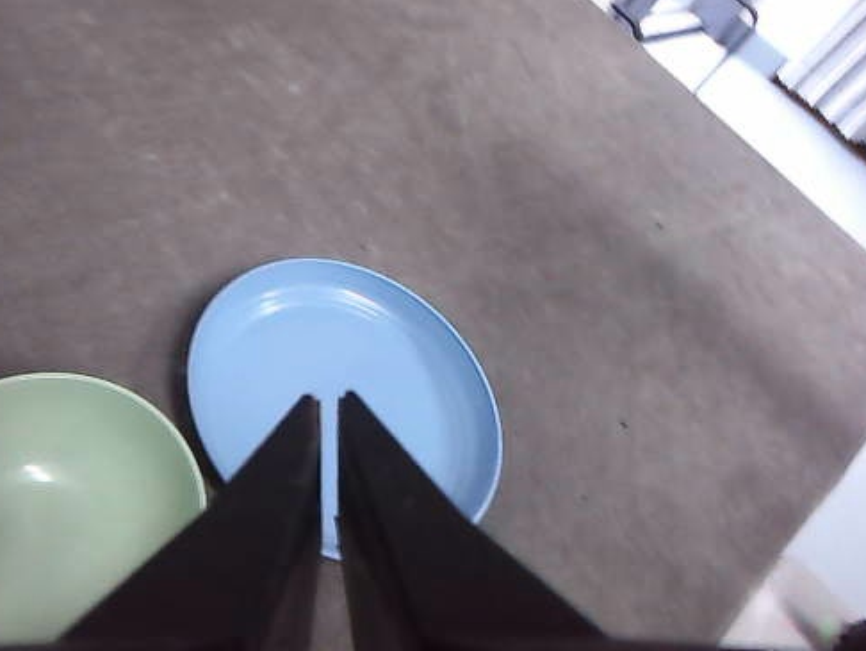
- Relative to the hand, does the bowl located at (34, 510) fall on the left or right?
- left
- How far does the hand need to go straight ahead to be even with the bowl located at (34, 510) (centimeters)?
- 21.7 cm
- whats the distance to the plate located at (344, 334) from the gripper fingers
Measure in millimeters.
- 415 mm
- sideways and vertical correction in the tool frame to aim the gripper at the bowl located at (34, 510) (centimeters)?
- left 14.5 cm, down 19.9 cm
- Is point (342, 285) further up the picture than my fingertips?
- yes
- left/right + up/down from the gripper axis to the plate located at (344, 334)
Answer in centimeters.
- right 0.8 cm, down 18.5 cm
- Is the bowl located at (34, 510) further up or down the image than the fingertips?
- down
